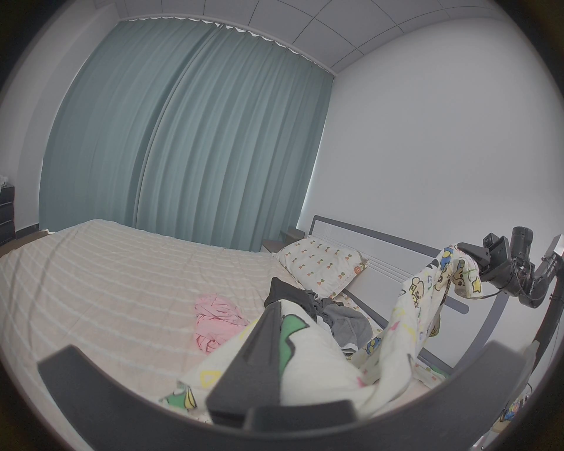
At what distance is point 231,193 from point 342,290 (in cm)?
127.1

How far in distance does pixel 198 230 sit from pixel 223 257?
0.542 m

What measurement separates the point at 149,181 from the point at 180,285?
3.638ft

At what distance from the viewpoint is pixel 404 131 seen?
717 mm

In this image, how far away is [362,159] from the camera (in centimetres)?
105.4

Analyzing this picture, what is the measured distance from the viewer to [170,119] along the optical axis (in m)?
1.023

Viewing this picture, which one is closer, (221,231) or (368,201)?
(368,201)

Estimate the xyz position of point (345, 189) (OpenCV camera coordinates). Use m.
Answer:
(0.528, -0.299, 1.186)

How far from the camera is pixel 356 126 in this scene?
3.777ft

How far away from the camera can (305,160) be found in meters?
1.687

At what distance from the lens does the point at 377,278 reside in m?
0.750

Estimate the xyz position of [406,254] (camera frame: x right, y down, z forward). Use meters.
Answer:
(0.635, 0.147, 0.634)

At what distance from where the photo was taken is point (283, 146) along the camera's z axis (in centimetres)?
153.6

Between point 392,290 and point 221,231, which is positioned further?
point 221,231

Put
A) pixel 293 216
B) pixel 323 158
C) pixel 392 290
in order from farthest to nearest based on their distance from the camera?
1. pixel 293 216
2. pixel 323 158
3. pixel 392 290

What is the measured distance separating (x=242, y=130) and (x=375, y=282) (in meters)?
1.651

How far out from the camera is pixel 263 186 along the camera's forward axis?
4.942 feet

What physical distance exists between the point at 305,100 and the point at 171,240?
203.6 centimetres

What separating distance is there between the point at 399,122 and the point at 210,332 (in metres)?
1.480

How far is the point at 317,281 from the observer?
0.832 metres

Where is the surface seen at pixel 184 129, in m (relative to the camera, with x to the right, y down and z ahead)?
(-0.883, -0.876, 1.103)

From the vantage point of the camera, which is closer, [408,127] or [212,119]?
[408,127]

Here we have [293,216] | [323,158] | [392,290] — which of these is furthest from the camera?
[293,216]
